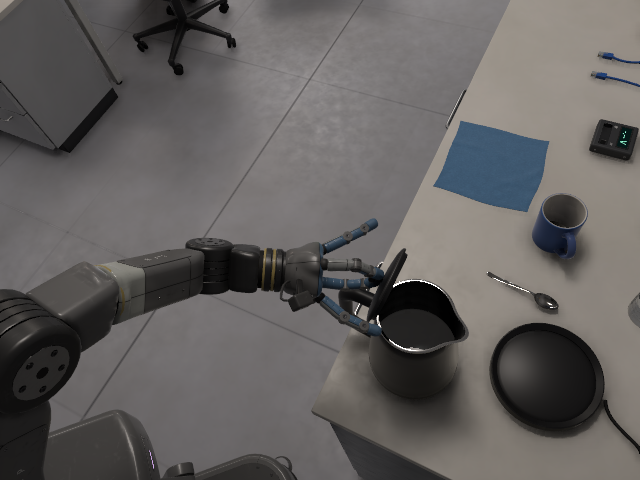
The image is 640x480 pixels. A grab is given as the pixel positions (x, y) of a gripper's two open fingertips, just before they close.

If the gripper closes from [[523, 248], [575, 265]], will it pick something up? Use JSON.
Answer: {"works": false, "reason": "misses"}

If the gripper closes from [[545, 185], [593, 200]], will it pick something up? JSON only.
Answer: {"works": false, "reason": "misses"}

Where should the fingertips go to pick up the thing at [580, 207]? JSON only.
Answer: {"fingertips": [[533, 217], [583, 232]]}

